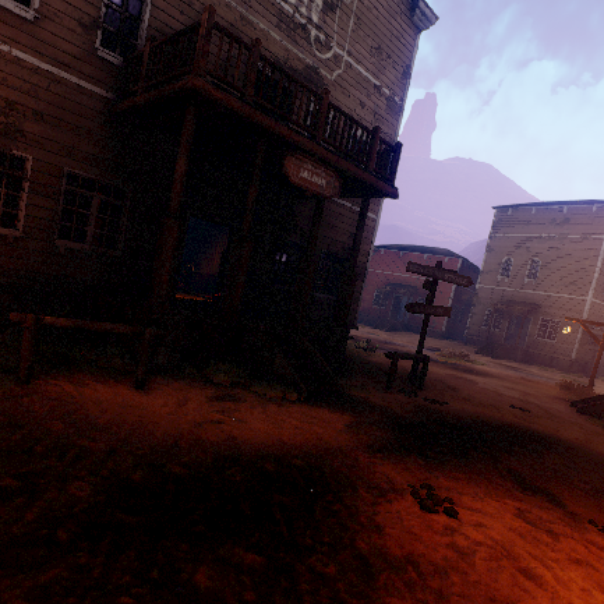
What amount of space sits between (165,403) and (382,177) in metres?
8.32

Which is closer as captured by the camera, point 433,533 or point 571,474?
point 433,533

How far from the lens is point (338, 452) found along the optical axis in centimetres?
553

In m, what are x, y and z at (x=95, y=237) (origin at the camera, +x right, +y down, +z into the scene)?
(-5.53, -1.66, 11.80)

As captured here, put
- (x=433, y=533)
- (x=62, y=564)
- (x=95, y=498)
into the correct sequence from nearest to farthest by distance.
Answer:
(x=62, y=564) < (x=95, y=498) < (x=433, y=533)

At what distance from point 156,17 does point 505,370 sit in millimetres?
21435

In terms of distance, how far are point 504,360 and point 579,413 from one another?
17.9 metres

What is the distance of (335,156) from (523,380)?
15.4m

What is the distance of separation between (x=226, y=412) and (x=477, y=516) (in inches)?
135

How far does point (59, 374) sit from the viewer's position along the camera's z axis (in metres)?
6.29

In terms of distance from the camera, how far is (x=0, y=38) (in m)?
7.91

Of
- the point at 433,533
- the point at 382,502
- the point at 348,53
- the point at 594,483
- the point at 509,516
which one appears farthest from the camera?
the point at 348,53

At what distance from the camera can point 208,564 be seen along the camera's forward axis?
111 inches

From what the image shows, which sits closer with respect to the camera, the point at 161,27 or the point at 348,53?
the point at 161,27

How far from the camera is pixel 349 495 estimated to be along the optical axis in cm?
436

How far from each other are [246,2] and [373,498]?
11724 mm

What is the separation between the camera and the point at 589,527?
4854mm

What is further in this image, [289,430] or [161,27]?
[161,27]

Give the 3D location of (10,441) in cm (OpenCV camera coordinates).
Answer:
(-270, 130, 391)

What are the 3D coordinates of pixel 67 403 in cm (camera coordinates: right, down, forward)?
(-287, 126, 522)

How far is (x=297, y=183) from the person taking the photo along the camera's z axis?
905 centimetres

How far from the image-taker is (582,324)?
63.6ft

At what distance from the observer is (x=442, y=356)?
23.4 meters
